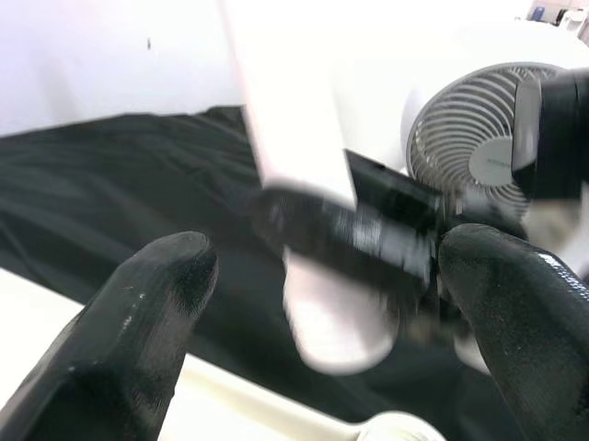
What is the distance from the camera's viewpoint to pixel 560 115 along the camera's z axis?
119 mm

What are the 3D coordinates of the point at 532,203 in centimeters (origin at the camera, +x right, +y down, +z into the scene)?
(8.1, -0.6, 12.9)

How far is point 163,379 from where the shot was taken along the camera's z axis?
2.63 inches

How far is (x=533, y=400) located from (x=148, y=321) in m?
0.07

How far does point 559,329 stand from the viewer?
0.06 metres

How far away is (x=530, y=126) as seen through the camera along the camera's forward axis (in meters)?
0.13

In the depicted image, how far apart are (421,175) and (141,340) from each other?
51.6cm

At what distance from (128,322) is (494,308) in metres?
0.07

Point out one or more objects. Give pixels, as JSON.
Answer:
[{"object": "leg", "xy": [294, 119]}]

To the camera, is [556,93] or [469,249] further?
[556,93]

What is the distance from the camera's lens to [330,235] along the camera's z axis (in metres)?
0.12

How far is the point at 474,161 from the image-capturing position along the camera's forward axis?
19.23 inches

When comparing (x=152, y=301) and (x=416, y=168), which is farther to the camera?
(x=416, y=168)

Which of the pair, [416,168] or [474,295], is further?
[416,168]

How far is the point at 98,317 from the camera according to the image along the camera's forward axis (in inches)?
2.43

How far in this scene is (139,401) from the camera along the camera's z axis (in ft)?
0.20

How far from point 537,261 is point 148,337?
0.07 meters

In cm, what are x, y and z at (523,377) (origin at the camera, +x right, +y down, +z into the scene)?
(4.0, 2.8, 6.7)
